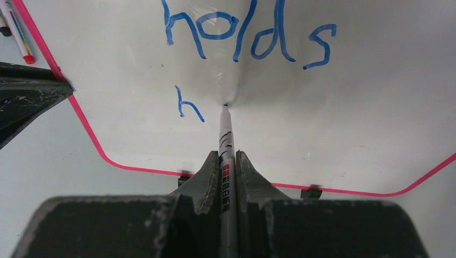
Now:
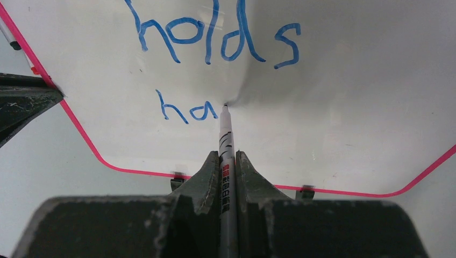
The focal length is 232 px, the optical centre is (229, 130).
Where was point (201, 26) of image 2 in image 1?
[234, 22]
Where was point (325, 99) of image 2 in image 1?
[347, 100]
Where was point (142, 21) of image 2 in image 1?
[171, 14]
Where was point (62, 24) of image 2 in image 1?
[81, 12]
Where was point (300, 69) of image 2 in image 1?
[328, 70]
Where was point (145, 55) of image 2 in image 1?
[169, 49]
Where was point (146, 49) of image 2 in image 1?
[171, 43]
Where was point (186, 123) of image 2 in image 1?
[202, 121]
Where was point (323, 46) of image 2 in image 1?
[356, 48]
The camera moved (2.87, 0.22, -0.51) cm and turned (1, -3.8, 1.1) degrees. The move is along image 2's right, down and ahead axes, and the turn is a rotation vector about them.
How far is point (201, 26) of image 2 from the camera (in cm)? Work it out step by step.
Same point in image 1: (234, 22)
Lens distortion: small
With the camera's turn undone = (234, 22) rotated by (-1, 3.8, -1.1) degrees = (247, 26)
Shift in x = 247 - 201 = 46 px
Pixels from centre = 247 - 229 = 18 px
Depth = (focal length * move right - pixels from centre * move ahead) / shift = (232 * 2.87 - 18 * (-0.51)) / 46 = (665.84 - (-9.18)) / 46 = 675.02 / 46 = 14.7 cm
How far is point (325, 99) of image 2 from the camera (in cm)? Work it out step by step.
Same point in image 1: (347, 100)
Lens distortion: small
With the camera's turn undone = (347, 100) rotated by (-1, 3.8, -1.1) degrees = (366, 101)
Shift in x = 366 - 325 = 41 px
Pixels from centre = 366 - 229 = 137 px
Depth = (focal length * move right - pixels from centre * move ahead) / shift = (232 * 2.87 - 137 * (-0.51)) / 41 = (665.84 - (-69.87)) / 41 = 735.71 / 41 = 17.9 cm
